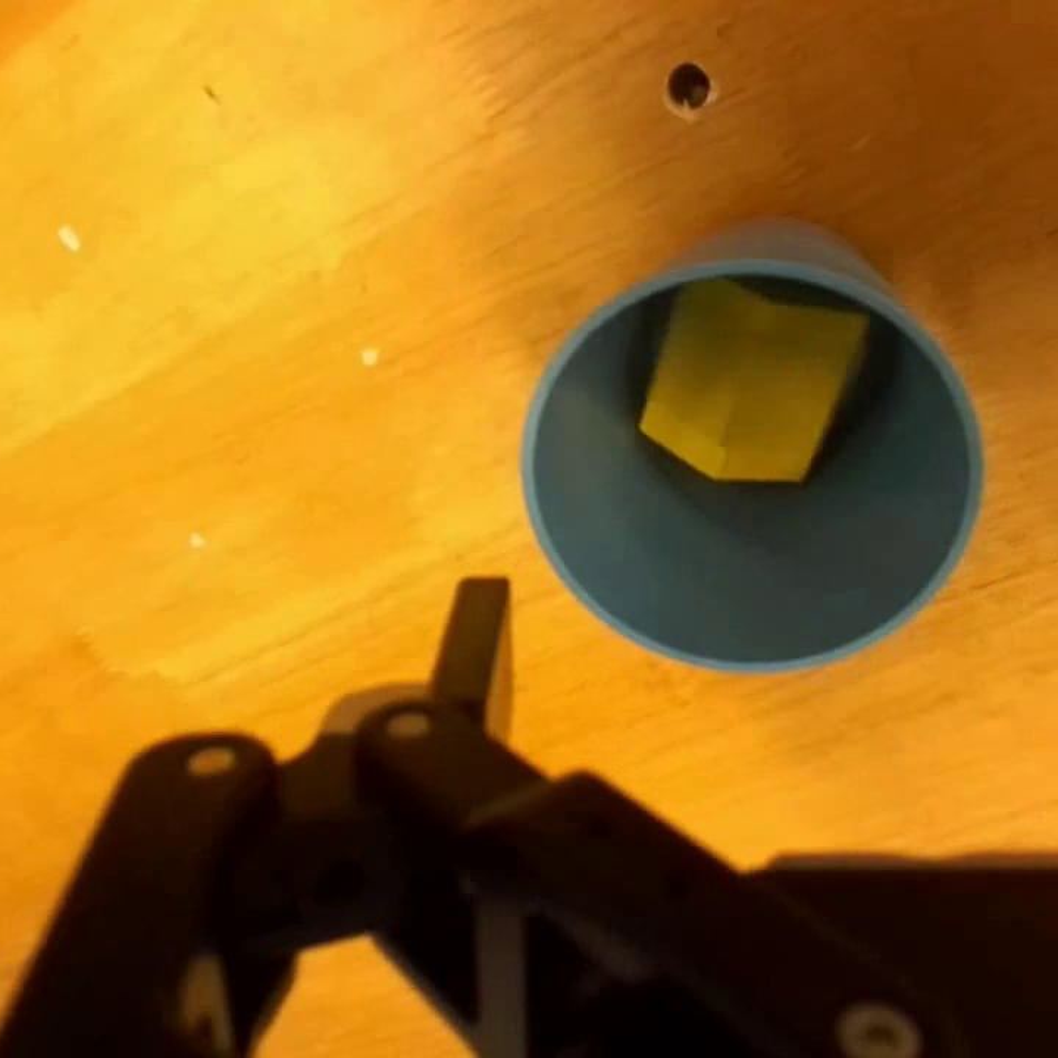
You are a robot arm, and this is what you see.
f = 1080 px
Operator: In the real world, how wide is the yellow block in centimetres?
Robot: 3.9cm
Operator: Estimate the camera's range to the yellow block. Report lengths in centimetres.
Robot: 22.3cm
